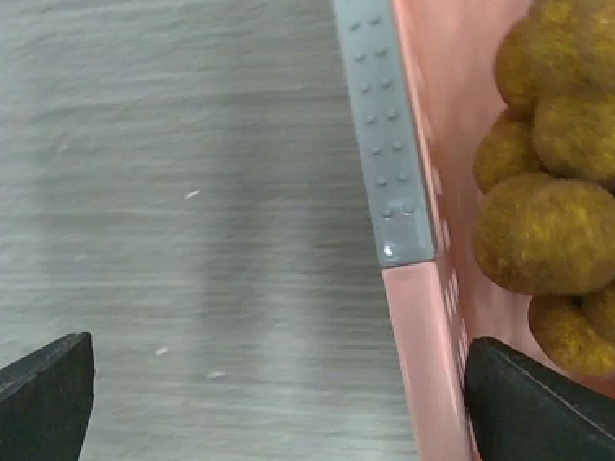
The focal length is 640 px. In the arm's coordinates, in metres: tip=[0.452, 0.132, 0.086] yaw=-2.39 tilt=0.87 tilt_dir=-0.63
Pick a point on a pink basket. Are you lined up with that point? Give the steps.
Pink basket: at (448, 4)
Where the gripper would land if it went straight down: (324, 319)
Error right in the image ≈ 0.041 m
Error up in the image ≈ 0.100 m
Image right, in the arm's axes = (cos(yaw), sin(yaw)) = (cos(-2.39), sin(-2.39)) = (-0.731, -0.683)
Image up, in the arm's axes = (-sin(yaw), cos(yaw)) = (0.683, -0.731)
Move = error right * image right + error up * image up = 0.041 * (-0.731, -0.683) + 0.100 * (0.683, -0.731) = (0.038, -0.101) m
New position = tip + move = (0.452, 0.132) + (0.038, -0.101) = (0.490, 0.031) m
Distance to move = sqrt(0.038^2 + (-0.101)^2) = 0.108 m
Lined up (within 0.02 m)? 0.108 >= 0.02, so no
